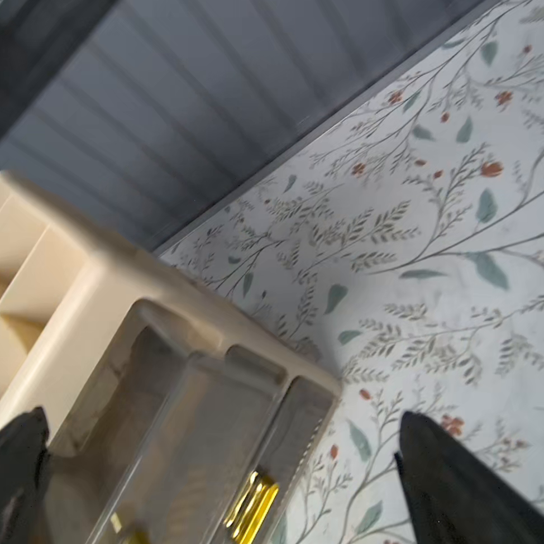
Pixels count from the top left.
Prompt: Tell me whether the gold handle at pixel (247, 514) is left or right of the end effector.
Response: right

Prompt: How long is a straight line from the fingertips to the beige organizer at pixel (31, 293) in centimetres? Number only.
Response: 18.9

